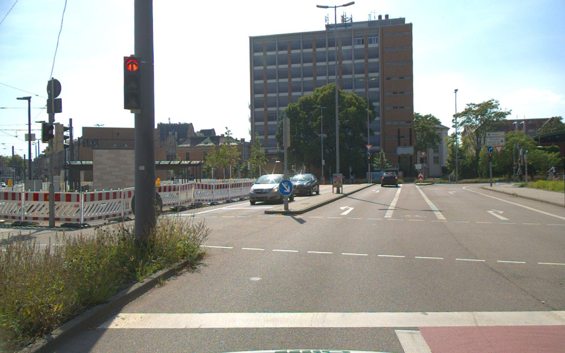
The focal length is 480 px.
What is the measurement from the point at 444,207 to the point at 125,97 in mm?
16500

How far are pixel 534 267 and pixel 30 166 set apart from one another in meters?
19.4

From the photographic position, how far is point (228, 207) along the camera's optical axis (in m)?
22.1

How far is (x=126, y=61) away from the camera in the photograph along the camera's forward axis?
7.48 meters

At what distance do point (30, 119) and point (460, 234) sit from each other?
17703mm

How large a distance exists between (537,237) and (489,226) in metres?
2.53

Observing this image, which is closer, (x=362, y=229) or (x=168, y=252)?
(x=168, y=252)

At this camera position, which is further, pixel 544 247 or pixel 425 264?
pixel 544 247

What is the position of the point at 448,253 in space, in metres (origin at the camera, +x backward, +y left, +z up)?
(-9.29, -3.15, -1.49)

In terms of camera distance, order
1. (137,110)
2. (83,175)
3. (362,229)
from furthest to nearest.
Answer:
(83,175) → (362,229) → (137,110)

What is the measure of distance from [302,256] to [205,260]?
1800mm

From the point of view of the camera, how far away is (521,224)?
14511 millimetres

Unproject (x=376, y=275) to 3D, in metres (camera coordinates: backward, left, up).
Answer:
(-7.22, -1.36, -1.48)

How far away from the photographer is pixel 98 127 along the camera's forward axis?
60.0 m

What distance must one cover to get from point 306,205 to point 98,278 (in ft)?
50.7

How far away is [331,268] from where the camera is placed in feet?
25.4

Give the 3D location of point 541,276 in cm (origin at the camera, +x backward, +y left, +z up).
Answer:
(-718, -384, -149)

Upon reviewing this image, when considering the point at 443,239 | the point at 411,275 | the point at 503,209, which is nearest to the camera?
the point at 411,275

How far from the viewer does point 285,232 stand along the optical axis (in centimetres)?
1237

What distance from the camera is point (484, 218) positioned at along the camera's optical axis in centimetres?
1644

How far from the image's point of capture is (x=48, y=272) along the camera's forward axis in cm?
460

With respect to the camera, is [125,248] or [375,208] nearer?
[125,248]

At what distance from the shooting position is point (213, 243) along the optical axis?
409 inches
